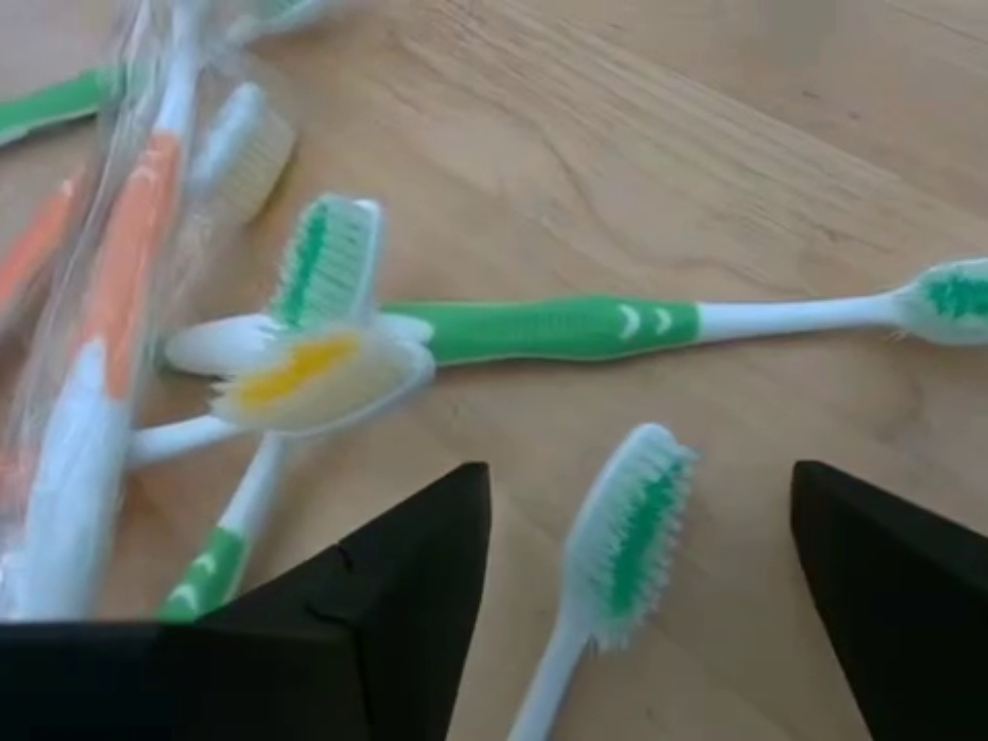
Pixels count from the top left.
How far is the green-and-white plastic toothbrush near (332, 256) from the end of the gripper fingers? 6.7 cm, roughly.
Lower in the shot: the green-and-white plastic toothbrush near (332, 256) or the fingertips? In the shot, the fingertips appear lower than the green-and-white plastic toothbrush near (332, 256).
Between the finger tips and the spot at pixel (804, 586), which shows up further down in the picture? The spot at pixel (804, 586) is further down in the picture.
